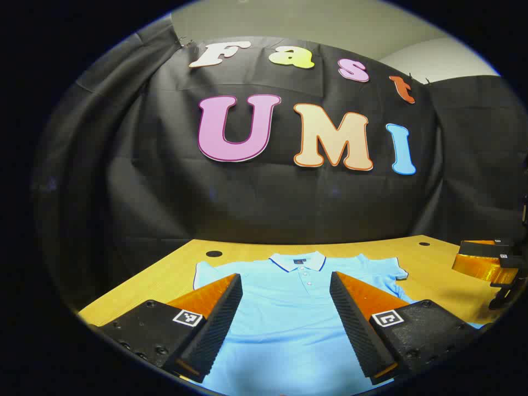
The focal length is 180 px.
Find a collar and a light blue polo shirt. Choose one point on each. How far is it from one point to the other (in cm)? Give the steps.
Collar: at (314, 259), depth ≈ 48.1 cm
Light blue polo shirt: at (275, 329), depth ≈ 20.1 cm
Offset across the image ≈ 10.0 cm
Depth offset = 48.1 − 20.1 = 28.0 cm
Straight-line distance = √(offset across the image² + depth offset²) = √(10.0² + 28.0²) = 29.7 cm
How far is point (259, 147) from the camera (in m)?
0.589
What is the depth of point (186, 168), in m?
0.573
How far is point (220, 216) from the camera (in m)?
0.607
